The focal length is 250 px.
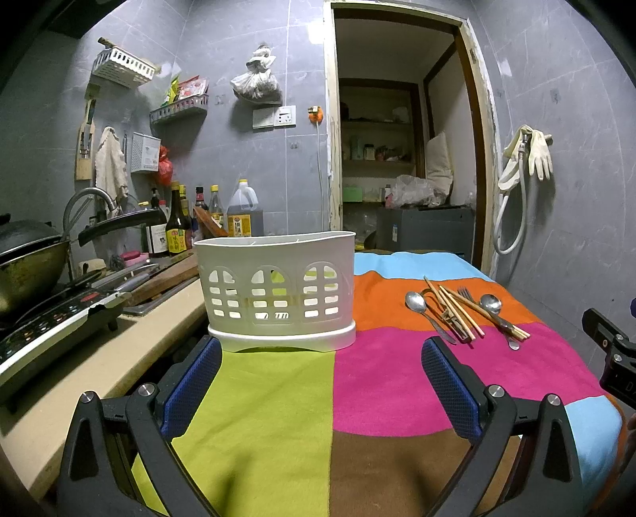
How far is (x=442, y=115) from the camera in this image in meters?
1.439

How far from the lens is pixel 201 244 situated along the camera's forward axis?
0.811ft

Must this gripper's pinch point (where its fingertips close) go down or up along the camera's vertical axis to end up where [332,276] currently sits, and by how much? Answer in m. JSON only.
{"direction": "up", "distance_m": 0.026}

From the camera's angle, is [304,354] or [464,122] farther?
[464,122]

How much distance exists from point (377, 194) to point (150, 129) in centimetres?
182.2

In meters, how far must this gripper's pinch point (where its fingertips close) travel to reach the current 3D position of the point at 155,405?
0.091

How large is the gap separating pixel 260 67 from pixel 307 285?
914 mm

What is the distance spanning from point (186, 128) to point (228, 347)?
3.313ft

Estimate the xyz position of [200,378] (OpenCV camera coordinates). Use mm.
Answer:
(-48, 44, 83)

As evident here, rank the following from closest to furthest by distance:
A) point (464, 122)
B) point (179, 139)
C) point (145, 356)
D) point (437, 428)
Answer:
point (437, 428), point (145, 356), point (179, 139), point (464, 122)

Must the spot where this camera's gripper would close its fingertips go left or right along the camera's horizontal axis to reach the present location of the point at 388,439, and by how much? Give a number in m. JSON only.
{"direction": "right", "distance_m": 0.052}

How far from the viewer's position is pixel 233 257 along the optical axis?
239 mm

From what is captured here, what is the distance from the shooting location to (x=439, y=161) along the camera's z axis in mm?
1552

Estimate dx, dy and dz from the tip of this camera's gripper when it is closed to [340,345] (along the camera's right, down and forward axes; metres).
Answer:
(0.025, 0.054, 0.142)

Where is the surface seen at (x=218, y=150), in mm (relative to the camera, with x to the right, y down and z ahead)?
(-407, -477, 846)

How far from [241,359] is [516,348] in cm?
33.3

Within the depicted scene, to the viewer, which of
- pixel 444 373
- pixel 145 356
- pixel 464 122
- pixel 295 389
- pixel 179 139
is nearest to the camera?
pixel 444 373

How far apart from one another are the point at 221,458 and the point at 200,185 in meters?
0.996

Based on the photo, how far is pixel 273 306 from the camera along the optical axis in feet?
0.828

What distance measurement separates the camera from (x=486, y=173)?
844 mm

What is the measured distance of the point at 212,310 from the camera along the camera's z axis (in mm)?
266

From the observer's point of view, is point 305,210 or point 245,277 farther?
point 305,210

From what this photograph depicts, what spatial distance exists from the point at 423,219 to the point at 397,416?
1.235 meters

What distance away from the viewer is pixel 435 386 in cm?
8.9

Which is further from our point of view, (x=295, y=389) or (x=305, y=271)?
(x=305, y=271)

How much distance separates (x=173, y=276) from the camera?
0.472 m

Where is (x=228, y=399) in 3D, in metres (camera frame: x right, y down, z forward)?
(-0.081, 0.117, 0.184)
